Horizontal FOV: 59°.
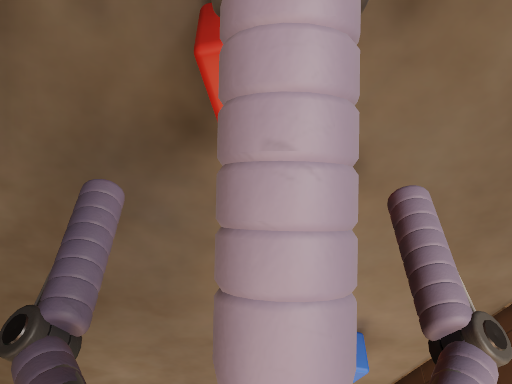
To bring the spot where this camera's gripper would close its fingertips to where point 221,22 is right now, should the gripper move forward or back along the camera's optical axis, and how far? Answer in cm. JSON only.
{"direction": "back", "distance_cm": 8.5}

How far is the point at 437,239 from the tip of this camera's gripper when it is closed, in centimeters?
6.1

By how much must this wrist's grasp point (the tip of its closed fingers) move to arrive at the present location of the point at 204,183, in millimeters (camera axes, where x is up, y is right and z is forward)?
(-15, -26, 86)

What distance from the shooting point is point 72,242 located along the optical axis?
0.418 feet

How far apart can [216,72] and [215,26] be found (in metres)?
0.014

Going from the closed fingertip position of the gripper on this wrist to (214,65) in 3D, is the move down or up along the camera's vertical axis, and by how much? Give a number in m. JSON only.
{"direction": "up", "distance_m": 0.018}

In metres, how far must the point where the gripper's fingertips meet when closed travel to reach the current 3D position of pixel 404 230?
0.054

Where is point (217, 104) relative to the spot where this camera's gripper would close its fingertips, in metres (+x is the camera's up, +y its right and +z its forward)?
(0.009, -0.014, 0.016)

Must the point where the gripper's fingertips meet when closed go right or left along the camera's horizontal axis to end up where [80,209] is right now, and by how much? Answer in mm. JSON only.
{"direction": "left", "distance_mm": 53}

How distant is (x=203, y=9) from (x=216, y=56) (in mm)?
25

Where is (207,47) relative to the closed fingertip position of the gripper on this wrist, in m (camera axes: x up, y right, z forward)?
(0.022, -0.015, 0.002)

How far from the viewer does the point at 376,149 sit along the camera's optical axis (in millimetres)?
200

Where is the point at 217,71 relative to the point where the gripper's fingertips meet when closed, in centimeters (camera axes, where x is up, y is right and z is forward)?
(1.7, -1.3, 0.6)

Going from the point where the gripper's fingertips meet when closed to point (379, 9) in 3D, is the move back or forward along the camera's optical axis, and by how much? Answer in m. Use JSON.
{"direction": "forward", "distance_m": 0.024}

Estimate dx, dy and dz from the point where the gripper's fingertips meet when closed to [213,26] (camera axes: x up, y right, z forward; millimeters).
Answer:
(31, -14, 8)

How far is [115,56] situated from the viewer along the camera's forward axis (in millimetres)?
166

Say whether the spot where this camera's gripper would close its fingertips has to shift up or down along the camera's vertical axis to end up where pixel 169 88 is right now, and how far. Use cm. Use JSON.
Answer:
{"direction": "up", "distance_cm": 2.1}

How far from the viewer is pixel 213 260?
0.867 ft

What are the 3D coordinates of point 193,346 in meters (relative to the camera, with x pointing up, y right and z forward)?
(-0.119, -0.048, 0.352)
